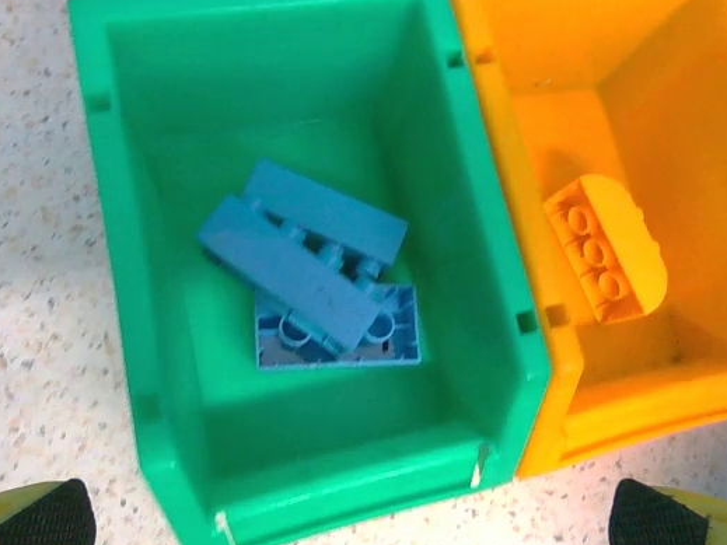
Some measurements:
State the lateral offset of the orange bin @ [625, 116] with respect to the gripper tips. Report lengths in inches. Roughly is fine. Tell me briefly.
About 5 in to the right, I think.
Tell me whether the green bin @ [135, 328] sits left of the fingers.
yes
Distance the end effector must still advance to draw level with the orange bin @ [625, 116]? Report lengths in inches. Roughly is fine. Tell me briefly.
Something like 8 in.
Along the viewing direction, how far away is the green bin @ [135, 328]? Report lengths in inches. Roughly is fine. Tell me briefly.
Depth: 6 in.
